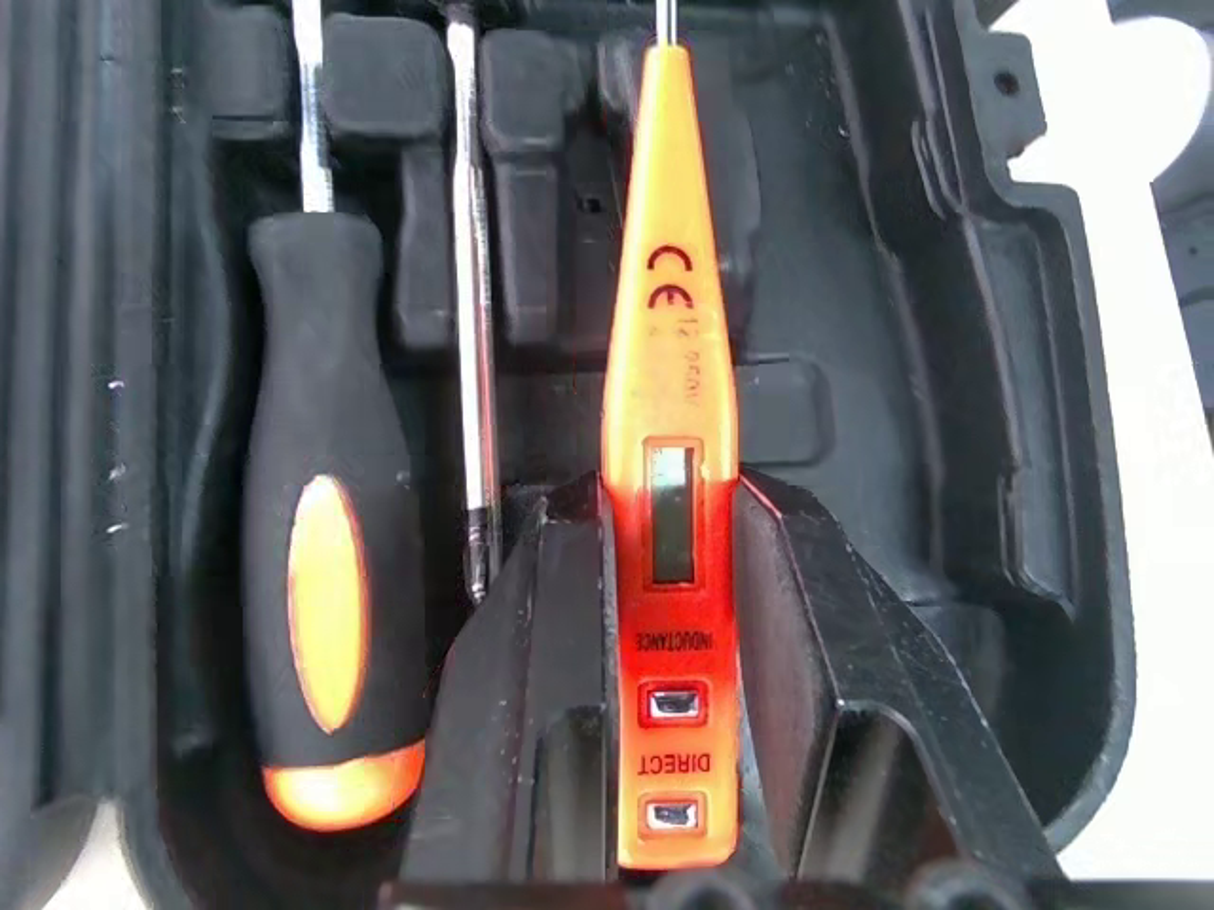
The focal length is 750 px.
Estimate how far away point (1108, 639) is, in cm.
11.1
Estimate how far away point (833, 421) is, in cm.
12.8
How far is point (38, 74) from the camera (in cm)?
9.5
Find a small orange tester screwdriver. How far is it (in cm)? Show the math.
Location: (664, 436)
Edges: (602, 435), (736, 435)
Size in the image = 736 − 602 = 134 px
True size ≈ 1.6 cm
Depth = focal length × true size / size in the image = 750 × 1.6 / 134 = 9.0 cm
